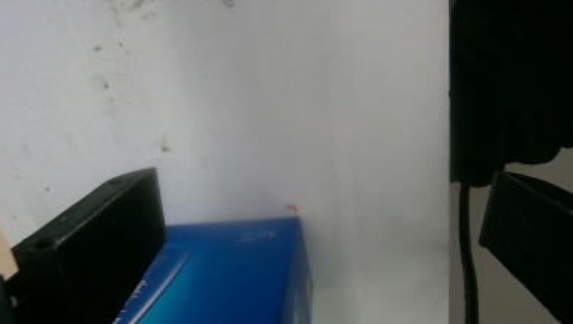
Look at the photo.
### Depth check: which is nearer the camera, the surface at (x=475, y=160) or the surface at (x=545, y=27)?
the surface at (x=545, y=27)

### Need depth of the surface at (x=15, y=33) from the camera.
0.291 m

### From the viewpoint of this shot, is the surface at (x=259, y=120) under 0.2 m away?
no

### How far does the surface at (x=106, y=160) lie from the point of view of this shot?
0.329 m

